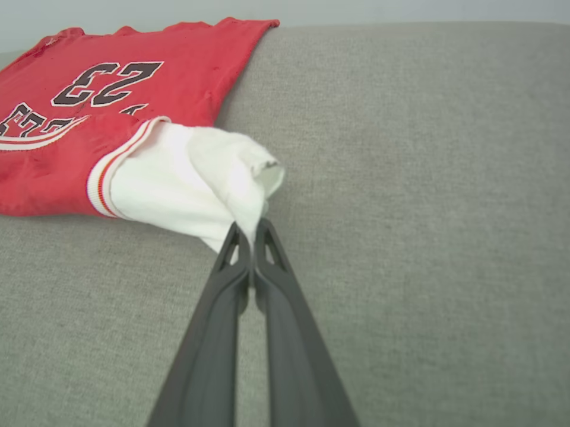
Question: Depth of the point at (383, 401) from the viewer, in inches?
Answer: Approx. 5 inches.

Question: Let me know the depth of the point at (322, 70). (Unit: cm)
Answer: Approx. 26 centimetres.

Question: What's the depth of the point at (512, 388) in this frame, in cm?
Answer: Approx. 14 centimetres.

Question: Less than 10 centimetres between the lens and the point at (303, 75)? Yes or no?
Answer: No.

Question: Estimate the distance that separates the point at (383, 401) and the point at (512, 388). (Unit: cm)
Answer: Approx. 6 centimetres.

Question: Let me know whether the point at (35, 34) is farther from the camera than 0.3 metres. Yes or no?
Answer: Yes.

